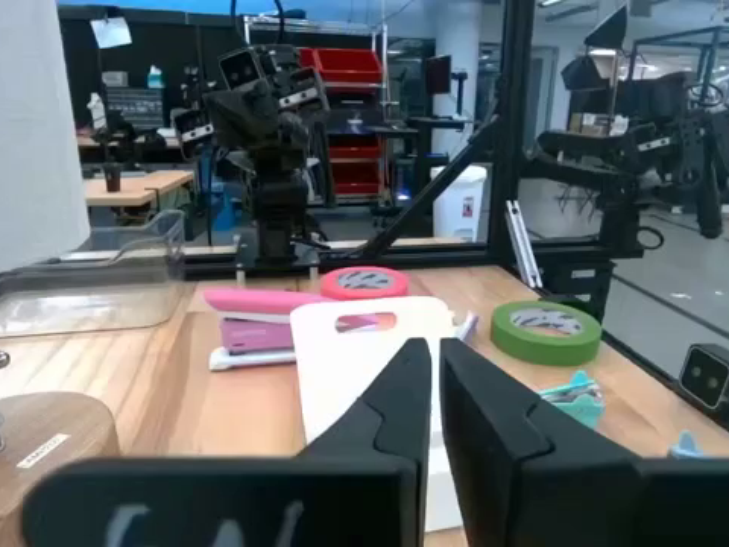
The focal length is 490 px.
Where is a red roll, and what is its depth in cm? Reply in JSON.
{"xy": [362, 281], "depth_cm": 65.9}
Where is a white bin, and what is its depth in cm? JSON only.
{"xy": [459, 202], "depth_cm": 359.5}
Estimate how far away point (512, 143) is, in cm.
76.8
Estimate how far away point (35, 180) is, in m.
0.253
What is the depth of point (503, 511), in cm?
6.6
